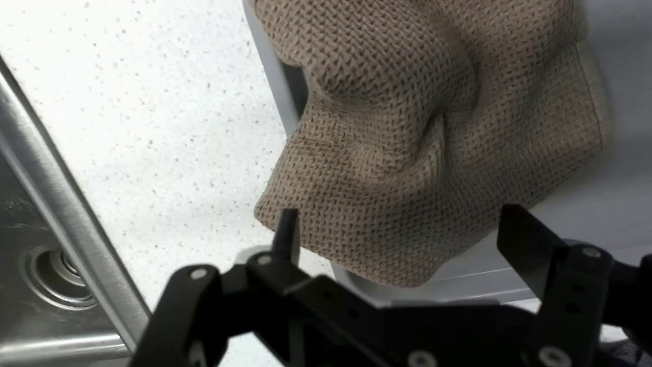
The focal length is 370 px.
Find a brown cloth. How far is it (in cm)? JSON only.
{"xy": [407, 153], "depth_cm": 20.1}
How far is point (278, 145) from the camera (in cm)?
26.7
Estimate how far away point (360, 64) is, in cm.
17.8
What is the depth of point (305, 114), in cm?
23.4
